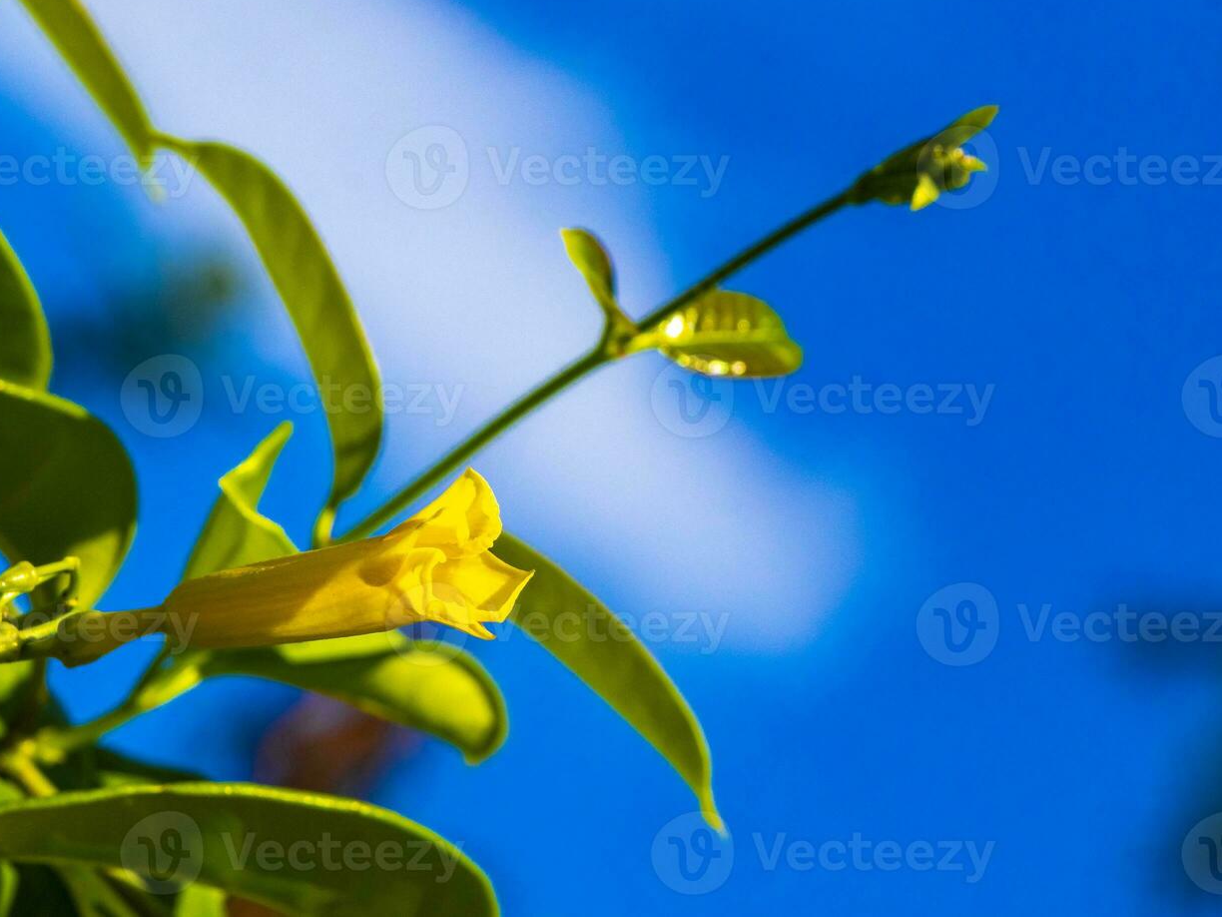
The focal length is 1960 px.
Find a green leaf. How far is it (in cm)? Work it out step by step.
Location: (305, 301)
Opposite edges: (227, 145), (373, 462)
Span in pixels = √((373 - 227)² + (462 - 145)²) = 349 px
Actual span ≈ 4.0 cm
Distance from the camera = focal length · actual span / span in pixels = 1960 · 4.0 / 349 = 22.5 cm
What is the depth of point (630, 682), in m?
0.209
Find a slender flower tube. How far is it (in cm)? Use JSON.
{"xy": [308, 593], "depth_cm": 17.6}
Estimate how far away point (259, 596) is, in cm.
17.7
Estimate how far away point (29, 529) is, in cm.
20.7
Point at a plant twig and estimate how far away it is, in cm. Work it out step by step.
Location: (584, 367)
Opposite edges: (337, 538), (849, 191)
Span in pixels = √((849 - 337)² + (538 - 191)²) = 619 px
Actual span ≈ 6.5 cm
Distance from the camera = focal length · actual span / span in pixels = 1960 · 6.5 / 619 = 20.6 cm
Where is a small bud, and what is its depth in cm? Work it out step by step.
Location: (926, 166)
Opposite edges: (855, 203), (994, 117)
Span in pixels = √((994 - 855)² + (203 - 117)²) = 163 px
Actual span ≈ 1.7 cm
Distance from the camera = focal length · actual span / span in pixels = 1960 · 1.7 / 163 = 20.4 cm
